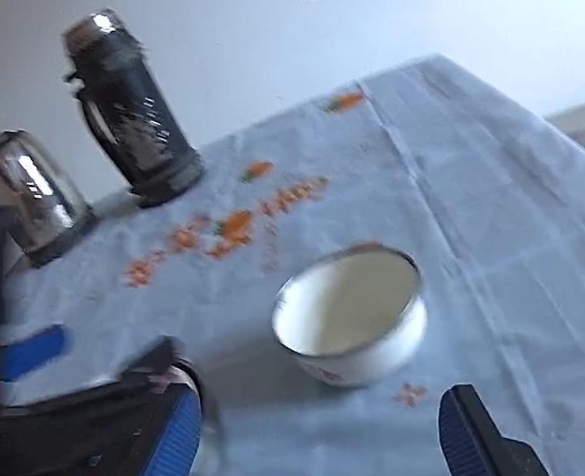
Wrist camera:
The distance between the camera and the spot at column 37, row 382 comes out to 0.509 m.
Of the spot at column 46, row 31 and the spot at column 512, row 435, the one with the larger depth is the spot at column 46, row 31.
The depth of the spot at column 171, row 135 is 0.788 m.
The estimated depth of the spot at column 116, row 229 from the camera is 0.822 m.
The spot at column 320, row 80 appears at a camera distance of 1.997 m.
